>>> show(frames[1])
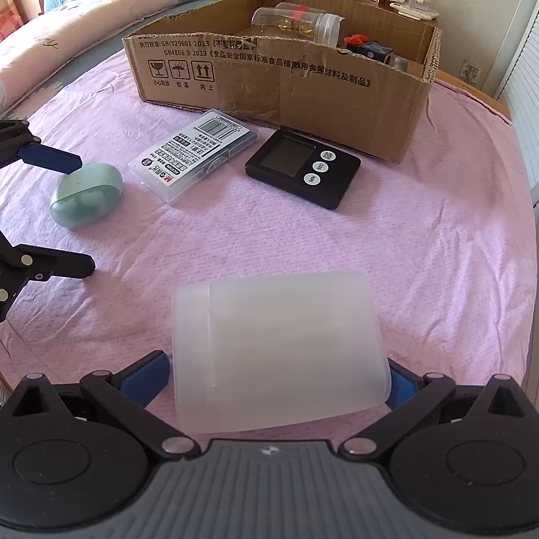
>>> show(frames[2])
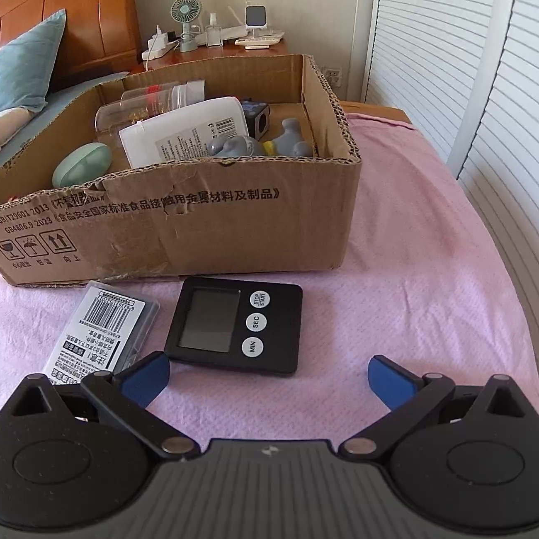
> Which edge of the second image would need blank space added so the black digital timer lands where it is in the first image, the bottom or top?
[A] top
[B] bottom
B
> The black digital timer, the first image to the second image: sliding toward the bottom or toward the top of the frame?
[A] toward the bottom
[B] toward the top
A
